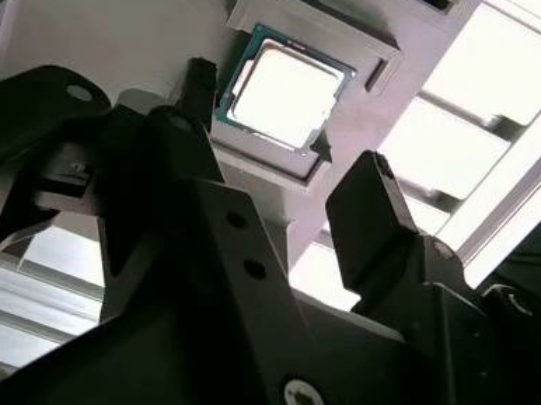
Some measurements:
What's the depth to the spot at pixel (56, 259)?
Answer:
25.7 cm
Give the depth of the spot at pixel (408, 95) relative to the camera.
Answer:
20.4 cm
From this vantage point, how far off is the spot at pixel (513, 150)?
Answer:
22.6 cm
how far is the spot at pixel (258, 243) from the spot at pixel (209, 88) in real life
Answer:
5.7 cm
What depth would a depth sensor at the camera report for the spot at pixel (258, 243)?
Answer:
8.6 cm
Between the spot at pixel (209, 88) and the spot at pixel (178, 76), which is further from where the shot was taken?
Answer:
the spot at pixel (178, 76)
distance from camera to the spot at pixel (366, 261)?
Answer:
13.0 cm
